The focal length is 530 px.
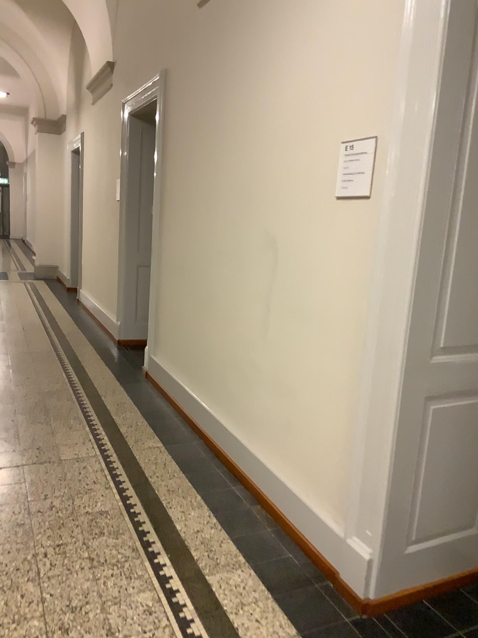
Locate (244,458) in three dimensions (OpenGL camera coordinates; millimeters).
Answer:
(32, -790, -2852)

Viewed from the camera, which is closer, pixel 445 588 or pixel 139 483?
pixel 445 588

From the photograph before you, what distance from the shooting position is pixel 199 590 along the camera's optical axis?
2027mm

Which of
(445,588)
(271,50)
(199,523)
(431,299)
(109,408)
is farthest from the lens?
(109,408)

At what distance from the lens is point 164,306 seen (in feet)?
13.9

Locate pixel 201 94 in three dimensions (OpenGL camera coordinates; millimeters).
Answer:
(-242, 1445, -3518)

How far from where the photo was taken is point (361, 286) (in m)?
2.03

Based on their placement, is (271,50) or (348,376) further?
(271,50)

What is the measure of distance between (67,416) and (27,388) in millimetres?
671

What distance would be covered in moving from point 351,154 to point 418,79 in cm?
41

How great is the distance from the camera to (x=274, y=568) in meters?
2.18

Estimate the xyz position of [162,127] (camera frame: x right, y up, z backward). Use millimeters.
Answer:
(-639, 1549, -4430)

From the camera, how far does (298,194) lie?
2.41 metres

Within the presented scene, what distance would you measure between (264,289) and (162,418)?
147 centimetres

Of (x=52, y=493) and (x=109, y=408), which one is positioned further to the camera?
(x=109, y=408)

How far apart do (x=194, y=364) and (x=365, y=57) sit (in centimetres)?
226

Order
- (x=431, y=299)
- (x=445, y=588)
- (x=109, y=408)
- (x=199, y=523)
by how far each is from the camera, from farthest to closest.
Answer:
(x=109, y=408) → (x=199, y=523) → (x=445, y=588) → (x=431, y=299)

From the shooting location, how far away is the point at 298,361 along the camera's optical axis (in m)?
2.42

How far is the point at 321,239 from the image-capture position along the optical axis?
7.40 ft

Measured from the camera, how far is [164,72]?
14.3 ft

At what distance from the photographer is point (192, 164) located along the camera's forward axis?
3.71 meters

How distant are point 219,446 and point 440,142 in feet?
7.09

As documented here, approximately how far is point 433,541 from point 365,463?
1.44 feet
